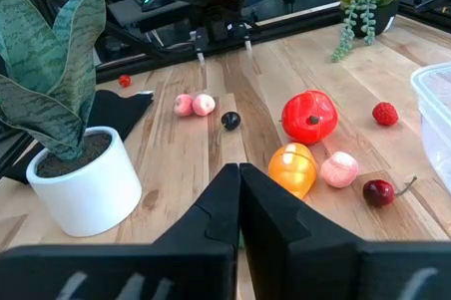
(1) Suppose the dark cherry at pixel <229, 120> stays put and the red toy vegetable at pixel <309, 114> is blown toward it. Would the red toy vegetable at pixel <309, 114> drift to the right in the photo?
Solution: No.
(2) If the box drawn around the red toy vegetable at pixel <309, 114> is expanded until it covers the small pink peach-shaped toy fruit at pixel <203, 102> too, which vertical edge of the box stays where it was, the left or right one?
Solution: Right.
